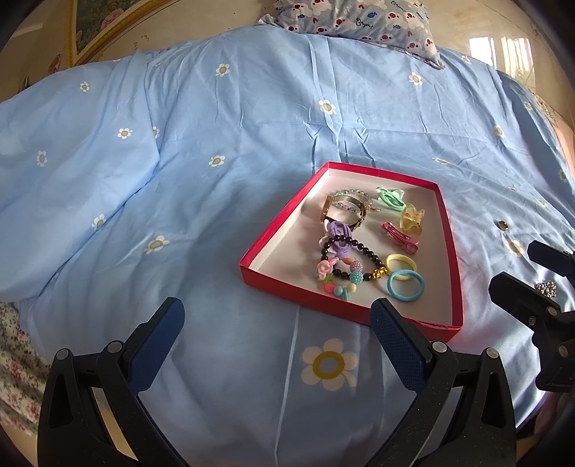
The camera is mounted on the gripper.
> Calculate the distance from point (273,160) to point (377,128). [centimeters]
About 29.5 centimetres apart.
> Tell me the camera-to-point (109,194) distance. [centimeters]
The camera is 44.2 centimetres from point (109,194).
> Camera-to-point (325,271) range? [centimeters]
Approximately 19.6 centimetres.
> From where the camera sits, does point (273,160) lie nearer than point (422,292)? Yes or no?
No.
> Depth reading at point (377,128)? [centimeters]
49.6 centimetres from the camera.
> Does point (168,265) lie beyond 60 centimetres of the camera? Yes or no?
No.
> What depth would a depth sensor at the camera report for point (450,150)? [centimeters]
It's 42.4 centimetres away.
